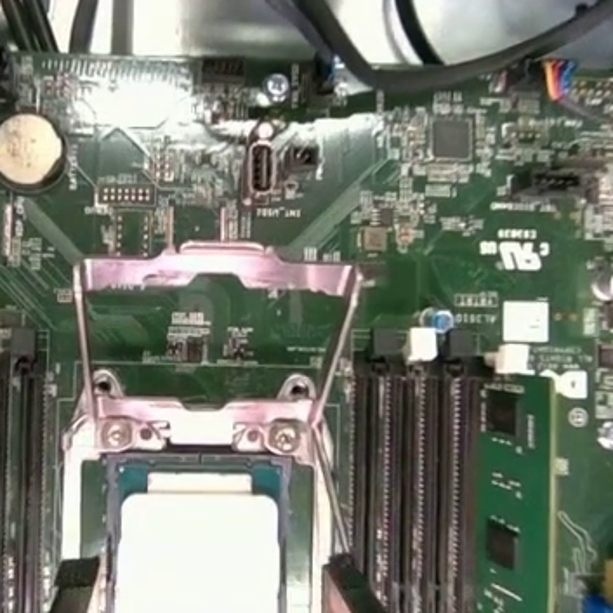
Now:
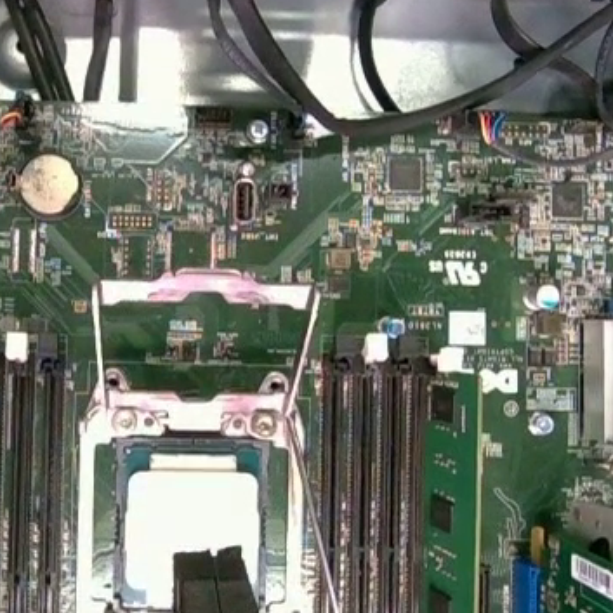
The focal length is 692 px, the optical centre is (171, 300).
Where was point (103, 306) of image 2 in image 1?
[89, 291]
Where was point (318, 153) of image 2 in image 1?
[348, 113]
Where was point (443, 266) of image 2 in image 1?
[497, 248]
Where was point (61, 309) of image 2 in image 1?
[42, 299]
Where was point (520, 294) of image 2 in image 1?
[587, 281]
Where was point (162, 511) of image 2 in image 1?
[163, 541]
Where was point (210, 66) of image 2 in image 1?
[219, 13]
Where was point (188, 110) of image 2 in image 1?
[193, 62]
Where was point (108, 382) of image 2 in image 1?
[97, 387]
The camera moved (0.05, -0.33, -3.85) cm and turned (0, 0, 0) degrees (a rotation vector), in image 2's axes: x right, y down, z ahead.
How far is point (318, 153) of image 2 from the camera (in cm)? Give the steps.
In image 1: (348, 113)
Lens distortion: small
With the camera's turn undone = (348, 113) rotated by (0, 0, 0) degrees = (348, 113)
Disparity in y = 113 − 153 = -40 px
Pixels from centre = 113 − 300 = -187 px
Depth = (focal length × move down − pixels from centre × move ahead) ÷ disparity = (692 × (-0.33) − (-187) × (-3.85)) ÷ (-40) = (-228.36 − 719.95) ÷ (-40) = -948.31 ÷ (-40) = 23.7 cm
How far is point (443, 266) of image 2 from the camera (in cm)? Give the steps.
In image 1: (497, 248)
Lens distortion: small
With the camera's turn undone = (497, 248) rotated by (0, 0, 0) degrees = (497, 248)
Disparity in x = 497 − 443 = 54 px
Pixels from centre = 497 − 171 = 326 px
Depth = (focal length × move right − pixels from centre × move ahead) ÷ disparity = (692 × 0.05 − 326 × (-3.85)) ÷ 54 = (34.6 − (-1255.1)) ÷ 54 = 1289.7 ÷ 54 = 23.9 cm
